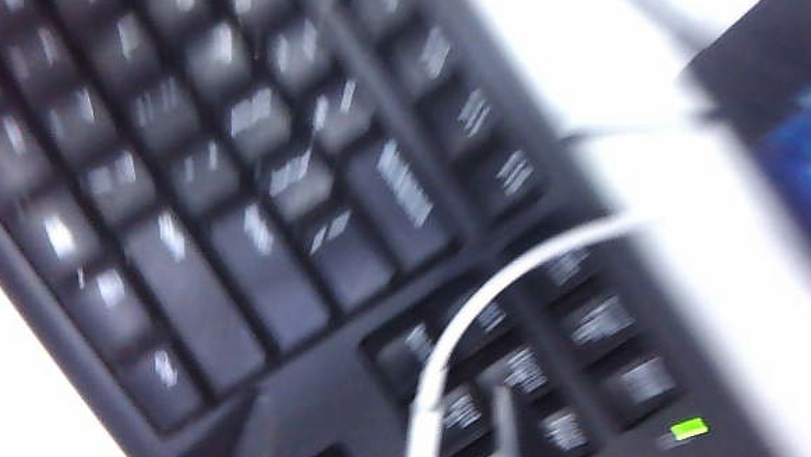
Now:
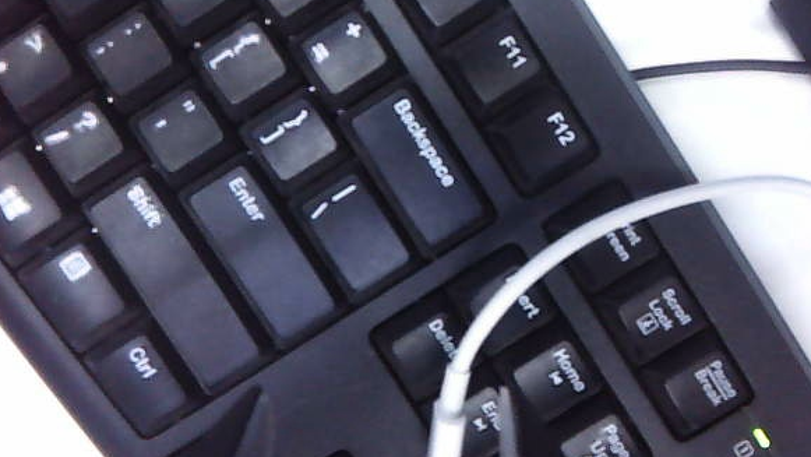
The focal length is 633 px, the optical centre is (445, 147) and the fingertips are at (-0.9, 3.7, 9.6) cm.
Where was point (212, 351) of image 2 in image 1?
[224, 360]
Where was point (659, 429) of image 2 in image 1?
[605, 421]
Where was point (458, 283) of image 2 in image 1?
[433, 298]
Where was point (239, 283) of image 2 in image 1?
[249, 302]
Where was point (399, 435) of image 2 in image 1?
[384, 430]
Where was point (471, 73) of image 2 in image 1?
[439, 131]
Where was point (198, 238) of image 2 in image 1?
[216, 265]
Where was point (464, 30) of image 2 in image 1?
[434, 97]
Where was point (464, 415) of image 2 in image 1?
[441, 410]
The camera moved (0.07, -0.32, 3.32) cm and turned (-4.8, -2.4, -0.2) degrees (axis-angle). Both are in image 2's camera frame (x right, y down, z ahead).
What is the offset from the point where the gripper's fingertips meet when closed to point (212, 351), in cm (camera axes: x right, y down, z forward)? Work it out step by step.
Match in image 1: (224, 360)
Lens distortion: small
With the camera's turn undone = (224, 360) rotated by (4.8, 2.4, 0.2) degrees = (258, 299)
Disparity in y = 299 - 351 = -52 px
Pixels from centre = 299 - 147 = 152 px
Depth = (focal length × move down - pixels from centre × move ahead) / disparity = (633 × (-0.32) - 152 × 3.32) / (-52) = (-202.56 - 504.64) / (-52) = -707.2 / (-52) = 13.6 cm
Right of the camera = (x - centre x) × depth / focal length = (212 - 445) × 13.6 / 633 = -5.0 cm
Down from the camera = (y - centre y) × depth / focal length = (351 - 147) × 13.6 / 633 = 4.4 cm
Offset = (right, down, depth) - fingertips = (-5.0, 4.4, 13.6) - (-0.9, 3.7, 9.6) = (-4.1, 0.7, 4.0) cm
If I closed now, would that point be between the fingertips? no
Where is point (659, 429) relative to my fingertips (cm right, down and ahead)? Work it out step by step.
Match in image 1: (605, 421)
Lens distortion: small
With the camera's turn undone = (605, 421) rotated by (4.8, 2.4, 0.2) degrees = (627, 363)
Disparity in y = 363 - 429 = -66 px
Pixels from centre = 363 - 147 = 216 px
Depth = (focal length × move down - pixels from centre × move ahead) / disparity = (633 × (-0.32) - 216 × 3.32) / (-66) = (-202.56 - 717.12) / (-66) = -919.68 / (-66) = 13.9 cm
Right of the camera = (x - centre x) × depth / focal length = (659 - 445) × 13.9 / 633 = 4.7 cm
Down from the camera = (y - centre y) × depth / focal length = (429 - 147) × 13.9 / 633 = 6.2 cm
Offset = (right, down, depth) - fingertips = (4.7, 6.2, 13.9) - (-0.9, 3.7, 9.6) = (5.6, 2.5, 4.3) cm
If I closed now, would that point be between the fingertips? no
